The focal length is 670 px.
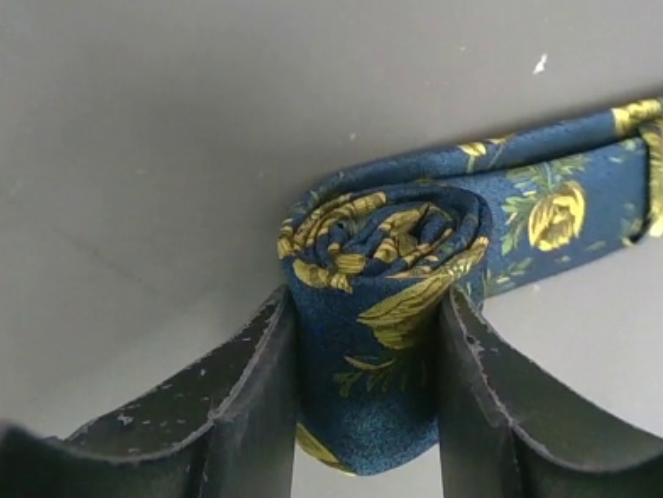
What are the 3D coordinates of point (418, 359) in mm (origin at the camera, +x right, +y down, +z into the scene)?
(18, 22, 133)

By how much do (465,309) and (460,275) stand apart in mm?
13

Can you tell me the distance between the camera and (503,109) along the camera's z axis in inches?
7.51

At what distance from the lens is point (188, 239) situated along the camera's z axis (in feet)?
0.500

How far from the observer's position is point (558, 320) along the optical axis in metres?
0.240

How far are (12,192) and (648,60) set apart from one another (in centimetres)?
20.1

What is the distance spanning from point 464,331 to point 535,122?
11.1 cm

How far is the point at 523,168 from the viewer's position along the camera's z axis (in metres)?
0.189

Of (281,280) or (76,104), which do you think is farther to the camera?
(281,280)

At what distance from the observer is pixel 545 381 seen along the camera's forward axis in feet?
0.298

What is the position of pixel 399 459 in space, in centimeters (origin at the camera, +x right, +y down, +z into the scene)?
(1.5, 4.4, 14.2)

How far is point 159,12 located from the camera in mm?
132

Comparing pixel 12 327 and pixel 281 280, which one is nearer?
pixel 12 327

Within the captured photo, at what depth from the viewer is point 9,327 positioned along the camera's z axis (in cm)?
13.8

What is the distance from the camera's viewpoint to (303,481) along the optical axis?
0.198 m

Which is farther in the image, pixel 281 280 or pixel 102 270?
pixel 281 280

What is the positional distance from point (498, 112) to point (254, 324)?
109mm

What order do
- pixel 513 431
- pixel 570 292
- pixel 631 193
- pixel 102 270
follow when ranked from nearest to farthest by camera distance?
pixel 513 431 → pixel 102 270 → pixel 631 193 → pixel 570 292

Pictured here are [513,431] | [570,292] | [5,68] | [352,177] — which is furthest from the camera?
[570,292]

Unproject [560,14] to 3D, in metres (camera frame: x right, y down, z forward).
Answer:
(0.069, -0.070, 0.190)

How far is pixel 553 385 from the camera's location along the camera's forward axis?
3.53 inches

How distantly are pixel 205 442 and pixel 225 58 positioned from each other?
9.5 cm

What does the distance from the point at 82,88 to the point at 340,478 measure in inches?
5.36
